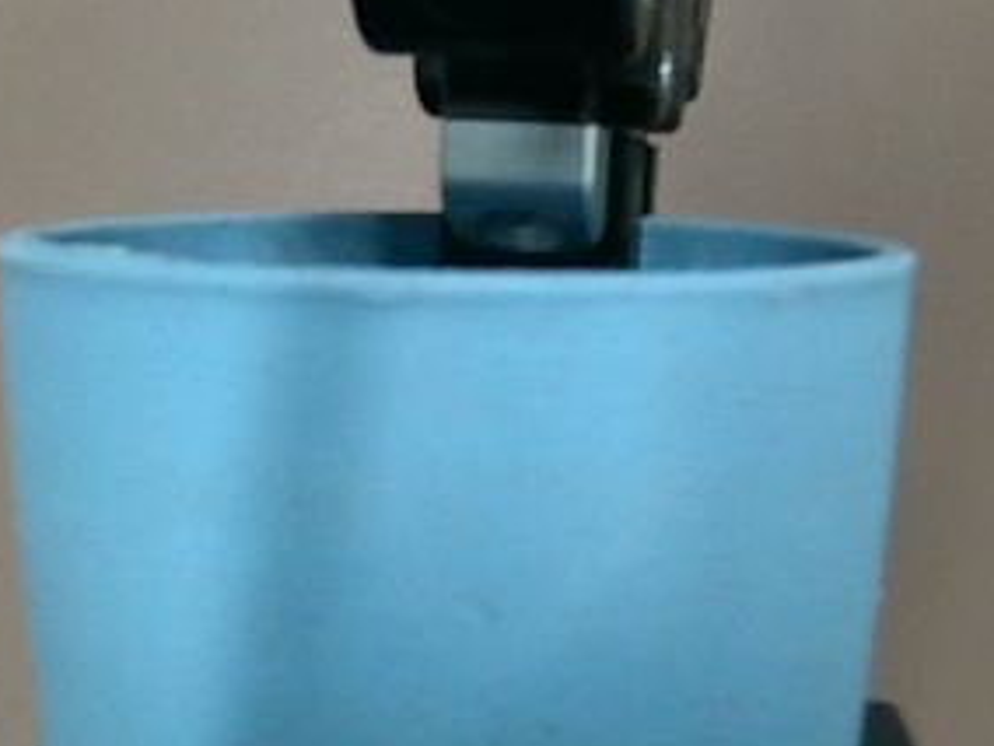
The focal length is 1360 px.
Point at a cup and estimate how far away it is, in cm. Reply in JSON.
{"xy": [449, 586], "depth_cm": 9.6}
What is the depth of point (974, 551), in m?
0.539
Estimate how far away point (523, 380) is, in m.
0.094
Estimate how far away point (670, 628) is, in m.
0.101
